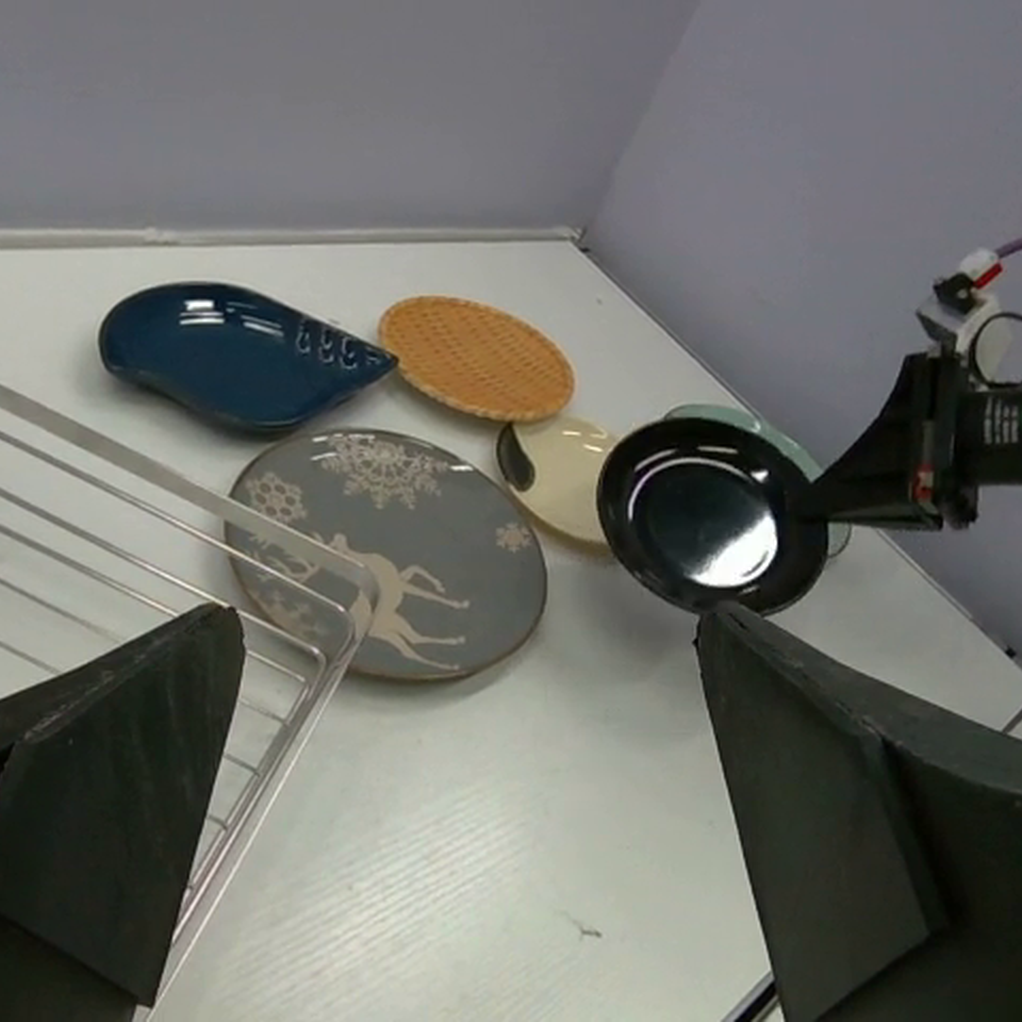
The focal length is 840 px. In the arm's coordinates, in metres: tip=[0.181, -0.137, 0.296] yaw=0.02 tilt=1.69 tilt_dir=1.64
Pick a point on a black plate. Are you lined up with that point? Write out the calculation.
Black plate: pixel (697, 490)
Going straight down, the gripper lands: below the picture
Offset right in the picture ≈ 0.209 m
Offset up in the picture ≈ 0.310 m
Picture right, in the arm's axes = (cos(yaw), sin(yaw)) = (cos(0.02), sin(0.02)) = (1.000, 0.020)
Picture up, in the arm's axes = (-sin(yaw), cos(yaw)) = (-0.020, 1.000)
Move = offset right × picture right + offset up × picture up = 0.209 × (1.000, 0.020) + 0.310 × (-0.020, 1.000) = (0.203, 0.314) m
New position = tip + move = (0.181, -0.137) + (0.203, 0.314) = (0.384, 0.177) m
Length of the move = √(0.203² + 0.314²) = 0.374 m
Lined up (within 0.02 m)? 0.374 ≥ 0.02, so no
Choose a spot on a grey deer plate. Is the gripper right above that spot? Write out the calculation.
Grey deer plate: pixel (450, 552)
Going straight down, the gripper lands: below the picture
Offset right in the picture ≈ 0.074 m
Offset up in the picture ≈ 0.300 m
Picture right, in the arm's axes = (cos(yaw), sin(yaw)) = (cos(0.02), sin(0.02)) = (1.000, 0.020)
Picture up, in the arm's axes = (-sin(yaw), cos(yaw)) = (-0.020, 1.000)
Move = offset right × picture right + offset up × picture up = 0.074 × (1.000, 0.020) + 0.300 × (-0.020, 1.000) = (0.068, 0.301) m
New position = tip + move = (0.181, -0.137) + (0.068, 0.301) = (0.249, 0.164) m
Length of the move = √(0.068² + 0.301²) = 0.309 m
Lined up (within 0.02 m)? 0.309 ≥ 0.02, so no
